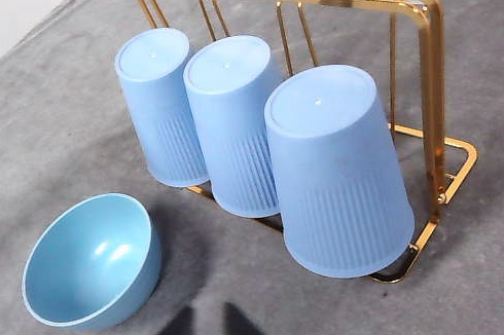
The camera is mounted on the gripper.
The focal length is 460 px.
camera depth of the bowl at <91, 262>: 42.2 cm
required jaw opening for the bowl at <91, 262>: 11.7 cm
